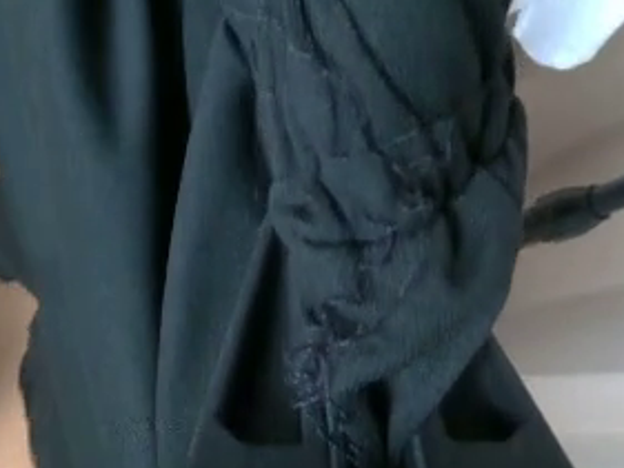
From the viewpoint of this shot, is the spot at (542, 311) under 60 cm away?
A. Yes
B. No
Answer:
B
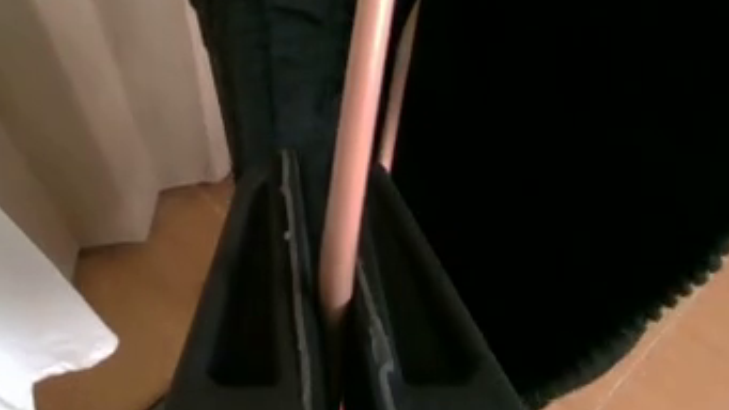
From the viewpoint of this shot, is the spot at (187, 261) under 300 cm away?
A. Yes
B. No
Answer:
A
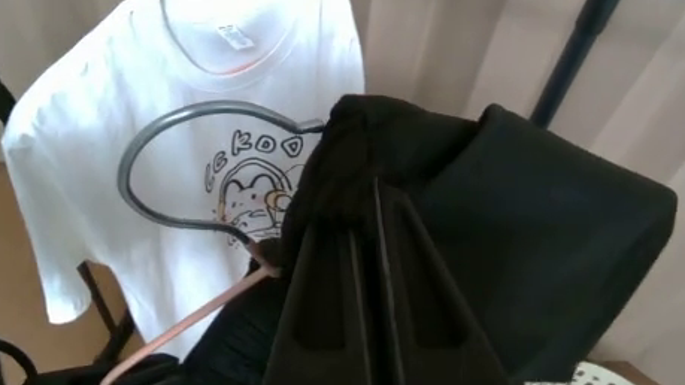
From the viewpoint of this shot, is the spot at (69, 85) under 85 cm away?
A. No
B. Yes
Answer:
B
